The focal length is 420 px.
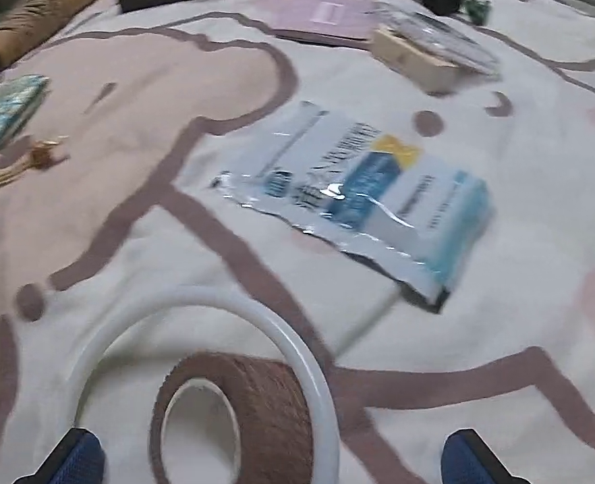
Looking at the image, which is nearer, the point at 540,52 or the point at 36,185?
the point at 36,185

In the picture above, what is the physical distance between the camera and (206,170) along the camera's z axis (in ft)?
0.562

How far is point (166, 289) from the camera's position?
13.1 cm

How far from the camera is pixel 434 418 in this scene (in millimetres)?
108

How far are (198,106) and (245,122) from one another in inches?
1.18

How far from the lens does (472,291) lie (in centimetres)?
13.4

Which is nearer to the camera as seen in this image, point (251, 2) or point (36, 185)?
point (36, 185)

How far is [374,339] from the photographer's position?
0.124 m

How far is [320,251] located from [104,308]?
77 millimetres

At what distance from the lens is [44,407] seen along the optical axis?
0.108 meters

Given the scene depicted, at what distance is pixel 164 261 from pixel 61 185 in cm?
7.5

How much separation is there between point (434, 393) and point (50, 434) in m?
0.120

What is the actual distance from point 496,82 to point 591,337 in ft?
0.575

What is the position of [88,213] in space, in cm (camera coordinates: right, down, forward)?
(-8.6, -1.4, 15.7)

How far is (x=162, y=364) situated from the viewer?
11.9 cm

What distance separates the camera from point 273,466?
0.081 metres

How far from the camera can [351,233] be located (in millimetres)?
146

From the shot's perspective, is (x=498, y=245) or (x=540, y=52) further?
(x=540, y=52)

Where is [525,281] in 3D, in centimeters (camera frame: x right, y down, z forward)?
(8.3, 1.1, 13.5)

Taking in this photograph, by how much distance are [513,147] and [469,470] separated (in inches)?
6.32

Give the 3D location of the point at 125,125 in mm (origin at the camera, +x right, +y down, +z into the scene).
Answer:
(-86, -62, 195)

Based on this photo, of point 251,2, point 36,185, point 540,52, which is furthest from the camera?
point 251,2

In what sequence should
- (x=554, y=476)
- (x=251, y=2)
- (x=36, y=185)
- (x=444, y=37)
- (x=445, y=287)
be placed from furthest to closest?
(x=251, y=2)
(x=444, y=37)
(x=36, y=185)
(x=445, y=287)
(x=554, y=476)
